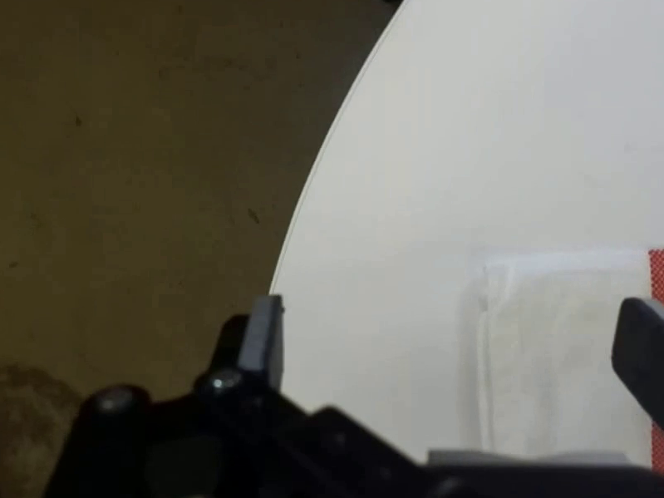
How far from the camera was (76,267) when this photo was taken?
1187 millimetres

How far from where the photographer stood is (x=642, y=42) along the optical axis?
0.256 meters

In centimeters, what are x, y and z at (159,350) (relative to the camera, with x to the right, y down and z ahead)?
(-32.8, 19.4, 116.5)

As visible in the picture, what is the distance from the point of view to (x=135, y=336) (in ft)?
3.855

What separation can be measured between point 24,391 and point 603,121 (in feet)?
4.291

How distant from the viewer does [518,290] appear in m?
0.279

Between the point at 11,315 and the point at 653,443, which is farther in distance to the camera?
the point at 11,315

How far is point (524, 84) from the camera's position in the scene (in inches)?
10.67

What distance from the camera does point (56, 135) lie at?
1.151m

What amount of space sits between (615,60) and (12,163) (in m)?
1.189

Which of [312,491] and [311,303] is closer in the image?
[312,491]

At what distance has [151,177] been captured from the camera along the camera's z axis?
1111 mm

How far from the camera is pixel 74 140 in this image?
1142 millimetres

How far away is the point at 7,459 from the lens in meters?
1.313

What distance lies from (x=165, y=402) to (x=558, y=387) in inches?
8.55

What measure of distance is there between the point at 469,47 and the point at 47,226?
110.1cm

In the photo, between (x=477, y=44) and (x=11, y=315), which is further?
(x=11, y=315)

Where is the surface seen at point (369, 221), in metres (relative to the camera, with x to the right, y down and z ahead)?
(0.018, -0.013, 0.299)

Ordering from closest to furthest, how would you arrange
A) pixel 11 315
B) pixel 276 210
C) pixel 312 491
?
pixel 312 491, pixel 276 210, pixel 11 315

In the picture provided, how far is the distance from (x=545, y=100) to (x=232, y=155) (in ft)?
2.759

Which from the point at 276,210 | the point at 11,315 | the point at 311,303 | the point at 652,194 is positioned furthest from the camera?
the point at 11,315

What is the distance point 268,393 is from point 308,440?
0.069 feet

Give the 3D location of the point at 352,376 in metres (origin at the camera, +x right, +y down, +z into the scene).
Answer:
(0.011, 0.065, 0.311)
